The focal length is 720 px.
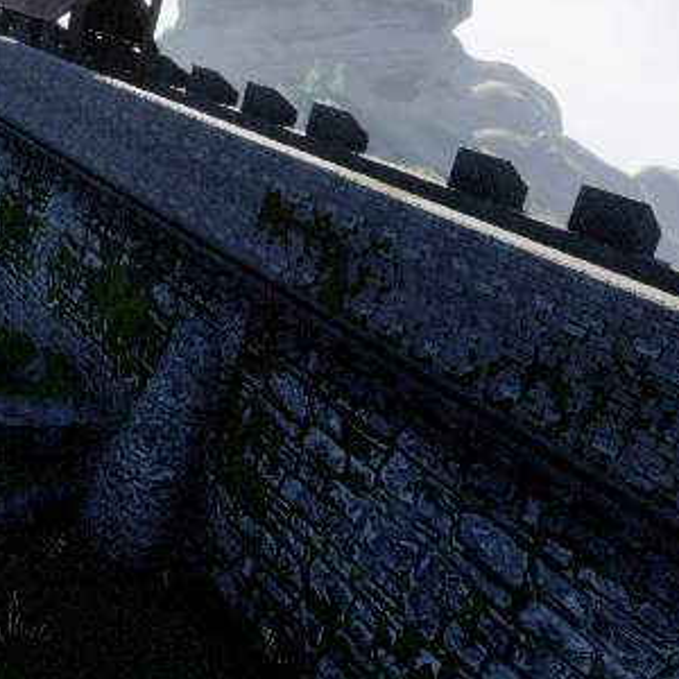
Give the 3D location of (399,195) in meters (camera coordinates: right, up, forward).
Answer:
(1.03, 2.62, 12.96)

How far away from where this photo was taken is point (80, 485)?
60.8 ft

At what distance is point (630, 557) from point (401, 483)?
3896 mm

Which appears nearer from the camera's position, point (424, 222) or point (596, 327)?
point (596, 327)

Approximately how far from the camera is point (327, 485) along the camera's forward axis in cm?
1498

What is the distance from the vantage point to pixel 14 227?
948 inches

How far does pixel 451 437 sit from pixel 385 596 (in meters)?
3.41

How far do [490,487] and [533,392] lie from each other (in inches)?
73.9

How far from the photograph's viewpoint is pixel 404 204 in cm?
1271

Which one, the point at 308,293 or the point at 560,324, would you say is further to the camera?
the point at 308,293

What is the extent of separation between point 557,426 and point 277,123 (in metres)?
13.5

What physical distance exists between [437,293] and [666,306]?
11.3 feet

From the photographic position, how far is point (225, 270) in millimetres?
16086

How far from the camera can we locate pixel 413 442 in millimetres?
13568

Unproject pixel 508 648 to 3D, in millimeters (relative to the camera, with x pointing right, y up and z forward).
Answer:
(2508, -4685, 12669)

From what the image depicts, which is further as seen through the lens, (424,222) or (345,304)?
(345,304)

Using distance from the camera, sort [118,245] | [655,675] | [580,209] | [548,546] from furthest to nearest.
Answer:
[118,245] > [580,209] > [548,546] > [655,675]

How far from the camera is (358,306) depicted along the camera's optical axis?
13.5 meters

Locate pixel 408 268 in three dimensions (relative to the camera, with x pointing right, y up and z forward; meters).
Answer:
(1.14, 1.30, 12.75)

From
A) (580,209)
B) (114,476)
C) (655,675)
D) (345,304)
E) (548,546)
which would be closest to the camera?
(655,675)

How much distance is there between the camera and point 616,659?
11582 millimetres

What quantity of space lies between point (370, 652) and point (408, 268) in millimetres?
7157

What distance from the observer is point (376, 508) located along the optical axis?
14201mm
